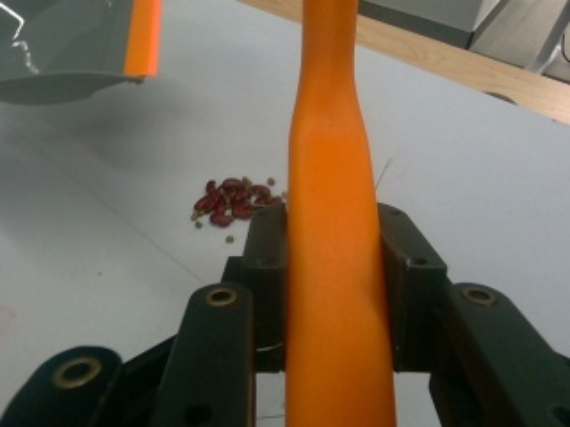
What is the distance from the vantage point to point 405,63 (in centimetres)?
42.8

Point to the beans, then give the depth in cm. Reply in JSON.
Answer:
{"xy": [232, 200], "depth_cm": 27.6}

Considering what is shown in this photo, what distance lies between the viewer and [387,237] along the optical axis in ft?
0.28

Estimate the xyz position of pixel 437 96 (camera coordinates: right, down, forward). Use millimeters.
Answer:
(140, -107, 352)

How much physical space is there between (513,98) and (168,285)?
0.37 metres

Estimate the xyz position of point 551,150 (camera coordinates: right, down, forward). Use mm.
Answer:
(215, -51, 306)

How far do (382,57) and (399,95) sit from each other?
63 mm

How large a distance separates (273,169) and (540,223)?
7.62 inches

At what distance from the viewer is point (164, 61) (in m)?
0.40

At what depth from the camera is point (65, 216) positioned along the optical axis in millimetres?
277

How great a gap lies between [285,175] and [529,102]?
0.880ft

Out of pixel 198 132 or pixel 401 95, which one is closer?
pixel 198 132

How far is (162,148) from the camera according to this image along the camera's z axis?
31.7 centimetres

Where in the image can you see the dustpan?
(48, 54)

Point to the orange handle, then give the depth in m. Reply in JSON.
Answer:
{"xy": [333, 178], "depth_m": 0.099}

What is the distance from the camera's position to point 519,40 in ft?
5.38

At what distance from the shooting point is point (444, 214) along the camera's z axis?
10.63 inches

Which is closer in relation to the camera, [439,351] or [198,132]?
[439,351]

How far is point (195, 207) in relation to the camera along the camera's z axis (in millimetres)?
275

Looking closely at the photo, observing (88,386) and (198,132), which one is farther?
(198,132)
